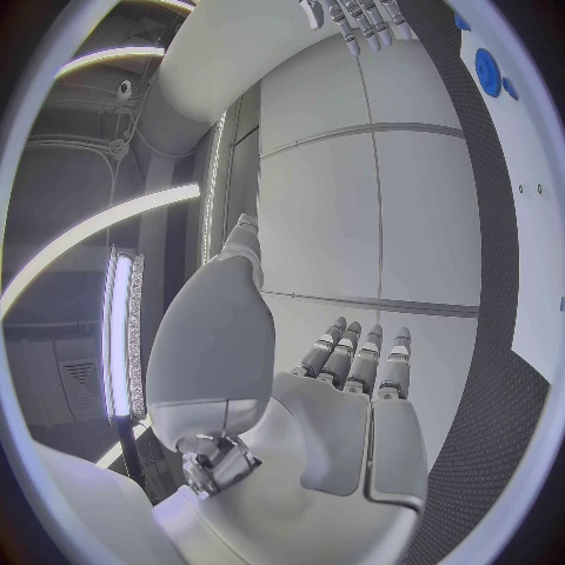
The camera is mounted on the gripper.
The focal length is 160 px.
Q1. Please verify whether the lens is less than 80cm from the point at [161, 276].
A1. no

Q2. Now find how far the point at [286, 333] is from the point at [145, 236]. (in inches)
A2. approximately 67.4in

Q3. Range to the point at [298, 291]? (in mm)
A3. approximately 978mm

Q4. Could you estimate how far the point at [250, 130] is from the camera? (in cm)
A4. approximately 145.3cm

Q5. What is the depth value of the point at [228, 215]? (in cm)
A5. approximately 168.8cm

